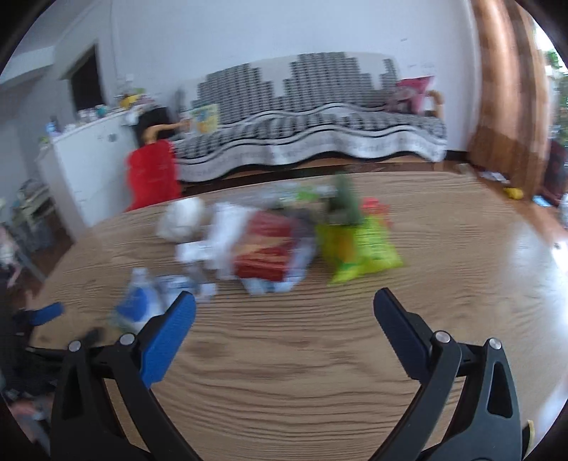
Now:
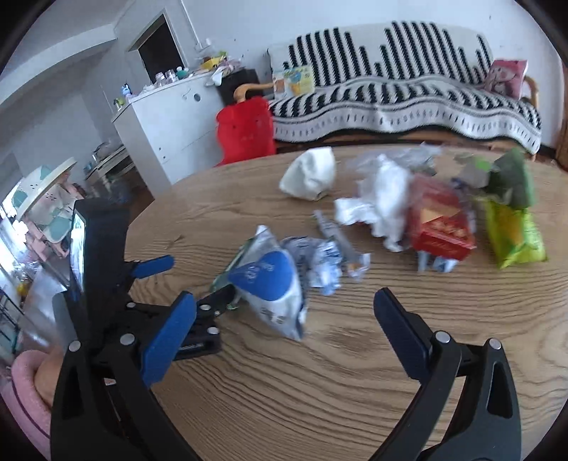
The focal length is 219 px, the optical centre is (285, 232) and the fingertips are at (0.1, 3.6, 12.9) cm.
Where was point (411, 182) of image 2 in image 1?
[245, 221]
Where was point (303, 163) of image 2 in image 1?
[171, 213]
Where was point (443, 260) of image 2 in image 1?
[270, 283]
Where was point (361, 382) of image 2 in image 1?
[212, 381]
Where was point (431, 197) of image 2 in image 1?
[258, 232]
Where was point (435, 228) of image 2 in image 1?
[250, 259]
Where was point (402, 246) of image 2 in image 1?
[234, 275]
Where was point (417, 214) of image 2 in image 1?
[239, 249]
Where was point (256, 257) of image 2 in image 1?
[132, 292]
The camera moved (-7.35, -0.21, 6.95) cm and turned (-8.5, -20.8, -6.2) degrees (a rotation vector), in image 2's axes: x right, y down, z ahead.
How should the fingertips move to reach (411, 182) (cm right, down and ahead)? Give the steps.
In image 1: (245, 221)
Lens distortion: too large to triangulate
Estimated depth: about 18.9 cm
Right of the camera: about 12.7 cm
Down from the camera: about -5.1 cm
Offset = (right, down, depth) - fingertips = (12.7, -5.1, 18.9) - (0.1, 3.6, 12.9) = (12.6, -8.7, 6.0) cm
Between the fingers? no
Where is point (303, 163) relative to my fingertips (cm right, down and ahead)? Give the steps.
In image 1: (171, 213)
Lens distortion: too large to triangulate
Estimated depth: about 27.9 cm
Right of the camera: about 2.4 cm
Down from the camera: about -9.1 cm
Offset = (right, down, depth) - fingertips = (2.4, -9.1, 27.9) - (0.1, 3.6, 12.9) = (2.3, -12.7, 15.0) cm
Between the fingers? no
